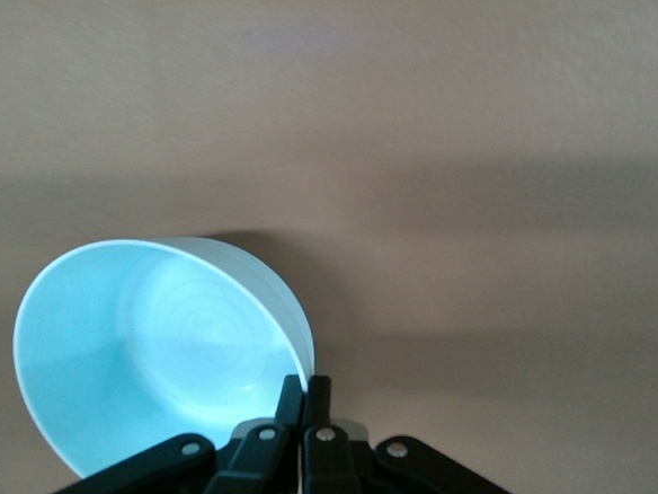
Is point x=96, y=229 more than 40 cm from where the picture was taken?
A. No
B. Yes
A.
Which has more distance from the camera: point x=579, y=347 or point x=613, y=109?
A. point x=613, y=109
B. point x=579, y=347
B.
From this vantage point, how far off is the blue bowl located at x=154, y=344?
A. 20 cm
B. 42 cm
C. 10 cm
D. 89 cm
A.
